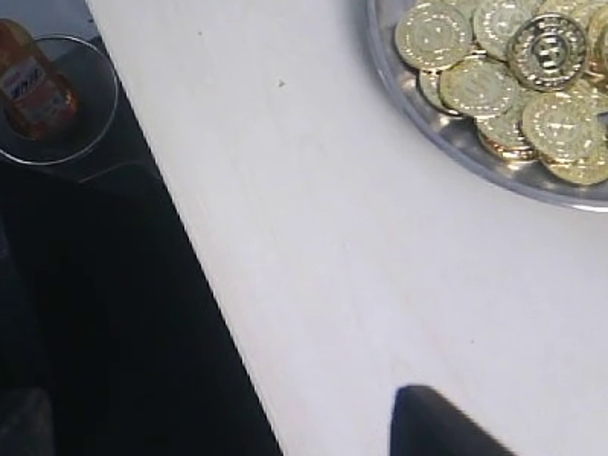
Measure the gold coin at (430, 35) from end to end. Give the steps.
Actual size ≈ 3.4 cm
Edges: (395, 35), (471, 35)
Apparent size = 471 − 395 = 76 px
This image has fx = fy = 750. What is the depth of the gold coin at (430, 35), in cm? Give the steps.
Depth = focal length × actual size ÷ apparent size = 750 × 3.4 ÷ 76 = 33.6 cm
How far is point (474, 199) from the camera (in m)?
0.336
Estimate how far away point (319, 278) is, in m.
0.334
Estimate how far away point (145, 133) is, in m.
0.363
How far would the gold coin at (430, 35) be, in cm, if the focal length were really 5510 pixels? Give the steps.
Depth = focal length × actual size ÷ apparent size = 5510 × 3.4 ÷ 76 = 246.5 cm
